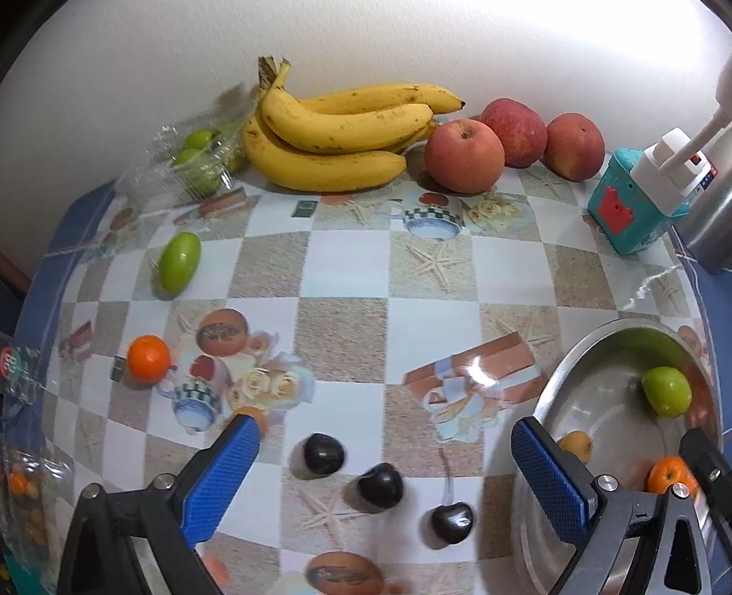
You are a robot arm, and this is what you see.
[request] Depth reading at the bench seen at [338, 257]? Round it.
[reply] 9 inches
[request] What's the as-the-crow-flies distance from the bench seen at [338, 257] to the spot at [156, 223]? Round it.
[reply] 10 inches
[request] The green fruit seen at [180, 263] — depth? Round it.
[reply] 9 inches
